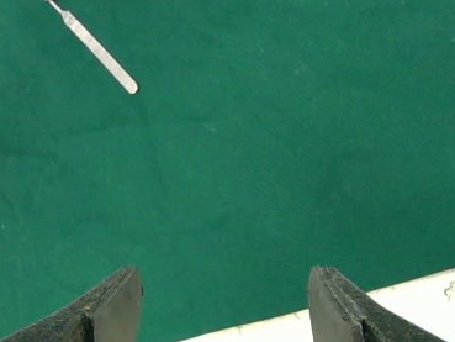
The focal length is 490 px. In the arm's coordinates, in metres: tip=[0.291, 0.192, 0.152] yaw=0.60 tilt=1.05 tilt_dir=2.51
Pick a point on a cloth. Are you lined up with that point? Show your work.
Cloth: pixel (387, 101)
Going straight down, the gripper lands at: (353, 264)
Offset right in the picture ≈ 0.021 m
Offset up in the picture ≈ 0.086 m
Picture right, in the arm's axes = (cos(yaw), sin(yaw)) = (cos(0.60), sin(0.60)) = (0.825, 0.565)
Picture up, in the arm's axes = (-sin(yaw), cos(yaw)) = (-0.565, 0.825)
Move = offset right × picture right + offset up × picture up = 0.021 × (0.825, 0.565) + 0.086 × (-0.565, 0.825) = (-0.031, 0.083) m
New position = tip + move = (0.291, 0.192) + (-0.031, 0.083) = (0.260, 0.275) m
Distance to move = √((-0.031)² + 0.083²) = 0.089 m
Lined up (within 0.02 m)? 0.089 ≥ 0.02, so no
